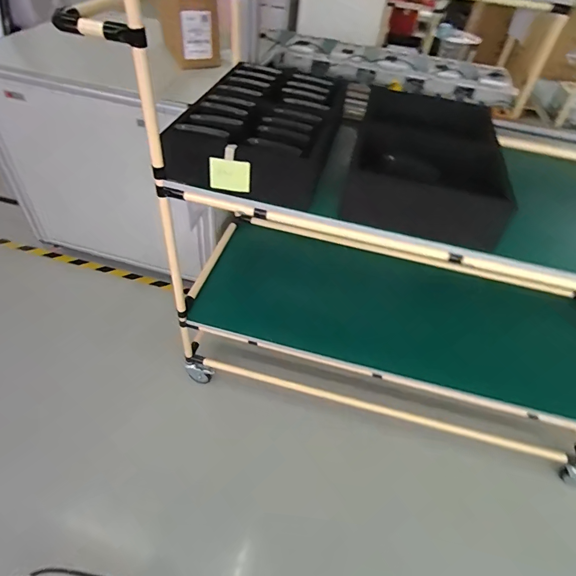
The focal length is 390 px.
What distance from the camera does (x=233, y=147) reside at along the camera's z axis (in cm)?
88.9

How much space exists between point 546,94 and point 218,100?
216.0cm

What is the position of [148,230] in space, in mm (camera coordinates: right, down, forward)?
(-855, -356, 2415)

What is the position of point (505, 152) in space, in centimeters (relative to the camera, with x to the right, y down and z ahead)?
(68.7, -42.9, 124.2)

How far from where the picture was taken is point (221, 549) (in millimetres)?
2123

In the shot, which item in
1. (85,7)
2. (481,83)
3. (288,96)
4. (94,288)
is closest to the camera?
(85,7)

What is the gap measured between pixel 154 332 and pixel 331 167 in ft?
5.814

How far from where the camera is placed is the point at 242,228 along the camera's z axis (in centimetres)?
176.6

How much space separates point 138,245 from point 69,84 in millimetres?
1060

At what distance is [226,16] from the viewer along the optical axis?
1.548m

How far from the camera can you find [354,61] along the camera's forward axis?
2142 mm

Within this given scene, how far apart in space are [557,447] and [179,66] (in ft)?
6.909

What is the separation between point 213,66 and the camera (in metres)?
1.666

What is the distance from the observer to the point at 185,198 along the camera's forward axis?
100.4 cm

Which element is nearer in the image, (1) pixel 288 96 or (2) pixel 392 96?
(1) pixel 288 96

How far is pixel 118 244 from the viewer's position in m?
2.434

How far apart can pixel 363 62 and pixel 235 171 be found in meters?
1.660

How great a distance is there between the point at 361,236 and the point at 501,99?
1.689 metres

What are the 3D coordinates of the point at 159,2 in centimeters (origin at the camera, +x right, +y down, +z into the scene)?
(-51.8, -115.5, 158.9)

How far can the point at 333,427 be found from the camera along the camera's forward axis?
7.169 feet

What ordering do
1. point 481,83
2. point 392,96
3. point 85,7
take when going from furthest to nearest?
point 481,83 → point 392,96 → point 85,7

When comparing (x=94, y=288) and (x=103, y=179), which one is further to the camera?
(x=94, y=288)

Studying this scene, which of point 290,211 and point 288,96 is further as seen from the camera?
point 288,96
